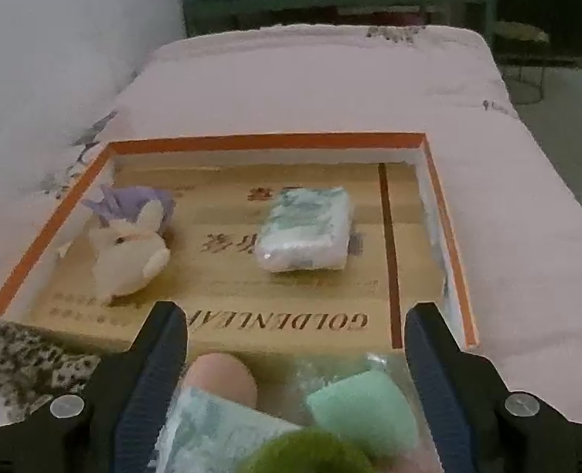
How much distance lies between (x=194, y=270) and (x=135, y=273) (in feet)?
0.15

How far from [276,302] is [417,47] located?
509 mm

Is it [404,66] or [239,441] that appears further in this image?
[404,66]

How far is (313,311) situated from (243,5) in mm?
1025

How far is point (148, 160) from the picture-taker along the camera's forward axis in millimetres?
439

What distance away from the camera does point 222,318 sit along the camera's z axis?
299 millimetres

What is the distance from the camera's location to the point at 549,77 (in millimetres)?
1885

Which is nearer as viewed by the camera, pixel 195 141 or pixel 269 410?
pixel 269 410

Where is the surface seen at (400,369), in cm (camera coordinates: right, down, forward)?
(5.4, 6.8, 23.0)

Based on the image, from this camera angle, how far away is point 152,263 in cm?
30.0

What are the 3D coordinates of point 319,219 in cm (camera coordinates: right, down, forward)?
(1.9, -1.1, 31.2)

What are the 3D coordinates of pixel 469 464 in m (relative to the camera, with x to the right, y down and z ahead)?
(0.030, 0.039, 0.070)

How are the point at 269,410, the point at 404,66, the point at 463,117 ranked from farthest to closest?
the point at 404,66, the point at 463,117, the point at 269,410

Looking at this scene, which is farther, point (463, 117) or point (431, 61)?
point (431, 61)

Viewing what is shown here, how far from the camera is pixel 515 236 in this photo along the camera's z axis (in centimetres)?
33.9

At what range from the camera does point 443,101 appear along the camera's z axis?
526mm

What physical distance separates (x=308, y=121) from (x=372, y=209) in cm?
17.9

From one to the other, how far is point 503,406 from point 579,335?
234 millimetres

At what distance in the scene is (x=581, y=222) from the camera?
0.34 meters

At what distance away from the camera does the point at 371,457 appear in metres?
0.22

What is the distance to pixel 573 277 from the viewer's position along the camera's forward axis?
298mm

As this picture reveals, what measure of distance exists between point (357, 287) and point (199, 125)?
304mm

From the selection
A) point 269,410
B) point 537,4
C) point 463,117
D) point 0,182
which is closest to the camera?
point 269,410
